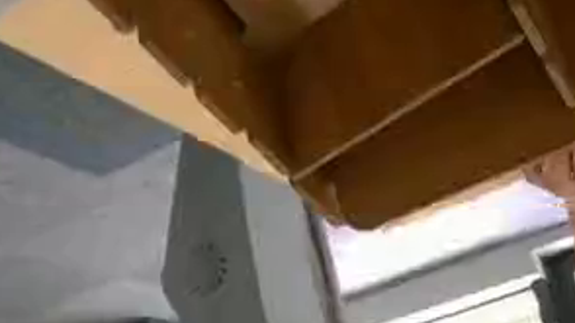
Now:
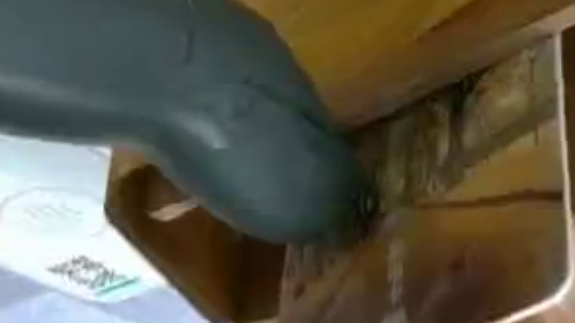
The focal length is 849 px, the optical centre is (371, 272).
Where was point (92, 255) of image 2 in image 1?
out of view
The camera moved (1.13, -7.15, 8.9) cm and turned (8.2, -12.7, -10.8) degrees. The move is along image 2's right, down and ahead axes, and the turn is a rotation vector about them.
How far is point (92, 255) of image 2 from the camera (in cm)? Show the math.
In image 1: out of view, so can't triangulate
Estimated depth ≈ 24.7 cm
